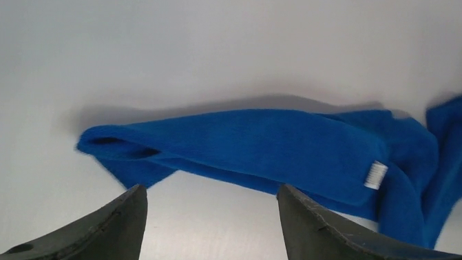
The distance from the fingertips to the blue cloth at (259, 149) is 13 cm.
Looking through the camera, the small white label is about 30 cm away.
The side-to-side move that centers the gripper on the small white label is 17 cm right.
